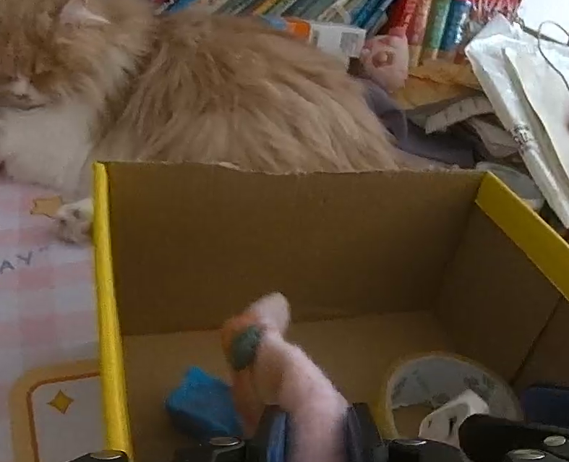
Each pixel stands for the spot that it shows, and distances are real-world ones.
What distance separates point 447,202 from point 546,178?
0.822 feet

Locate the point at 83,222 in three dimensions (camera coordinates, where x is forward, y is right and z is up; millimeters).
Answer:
(380, -148, 9)

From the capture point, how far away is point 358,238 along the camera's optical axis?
12.73 inches

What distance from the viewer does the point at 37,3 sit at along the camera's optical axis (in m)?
0.409

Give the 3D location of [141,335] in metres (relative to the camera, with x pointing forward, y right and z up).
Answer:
(0.317, -0.088, -0.062)

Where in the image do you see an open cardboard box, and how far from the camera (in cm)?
(287, 229), 30.5 cm

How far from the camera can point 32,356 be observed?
0.290m

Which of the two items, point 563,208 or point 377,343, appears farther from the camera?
point 563,208

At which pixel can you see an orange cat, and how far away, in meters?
(164, 92), 0.420 meters

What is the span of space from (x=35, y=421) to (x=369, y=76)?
58.4cm

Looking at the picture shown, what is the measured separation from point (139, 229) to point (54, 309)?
10.2 centimetres

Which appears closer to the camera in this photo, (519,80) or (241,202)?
(241,202)

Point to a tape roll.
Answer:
[450,385]

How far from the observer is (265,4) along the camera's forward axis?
2.156ft

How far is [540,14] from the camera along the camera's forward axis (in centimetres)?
86.2

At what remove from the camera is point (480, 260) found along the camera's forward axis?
1.087 ft

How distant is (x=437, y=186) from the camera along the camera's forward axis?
319 mm

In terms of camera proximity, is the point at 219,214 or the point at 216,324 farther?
the point at 216,324

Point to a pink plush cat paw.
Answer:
(294, 388)

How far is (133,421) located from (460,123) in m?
0.540

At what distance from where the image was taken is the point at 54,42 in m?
0.418
